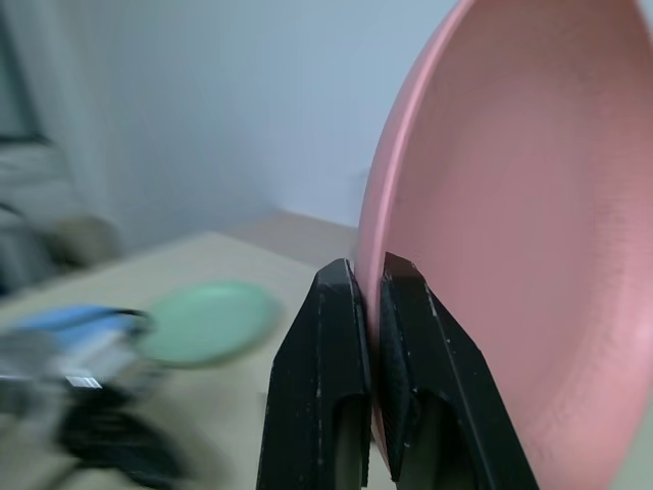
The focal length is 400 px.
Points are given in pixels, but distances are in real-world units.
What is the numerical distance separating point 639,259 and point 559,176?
0.216 ft

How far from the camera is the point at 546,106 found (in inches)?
5.70

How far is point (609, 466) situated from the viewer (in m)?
0.164

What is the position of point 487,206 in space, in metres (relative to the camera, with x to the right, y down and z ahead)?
(0.054, -0.012, 0.130)

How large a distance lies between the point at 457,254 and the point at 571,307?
0.093m

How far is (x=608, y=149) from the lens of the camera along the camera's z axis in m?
0.169

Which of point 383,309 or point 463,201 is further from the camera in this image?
point 463,201

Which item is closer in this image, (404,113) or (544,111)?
(404,113)

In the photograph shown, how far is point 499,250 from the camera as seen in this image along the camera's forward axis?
0.139m

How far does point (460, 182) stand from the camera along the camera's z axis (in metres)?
0.120

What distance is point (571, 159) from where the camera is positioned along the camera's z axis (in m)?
0.162

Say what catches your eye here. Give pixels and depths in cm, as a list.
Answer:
- pink plate (490, 266): 13.6 cm

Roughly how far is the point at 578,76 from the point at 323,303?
14.1 centimetres

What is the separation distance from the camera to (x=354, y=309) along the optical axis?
2.78 inches

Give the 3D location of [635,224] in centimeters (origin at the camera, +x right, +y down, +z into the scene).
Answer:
(14.2, -0.9, 18.0)

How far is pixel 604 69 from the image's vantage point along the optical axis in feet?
0.493

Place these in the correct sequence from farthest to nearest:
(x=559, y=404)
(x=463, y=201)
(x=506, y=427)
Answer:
(x=559, y=404) > (x=463, y=201) > (x=506, y=427)

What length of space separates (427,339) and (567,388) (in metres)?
0.146
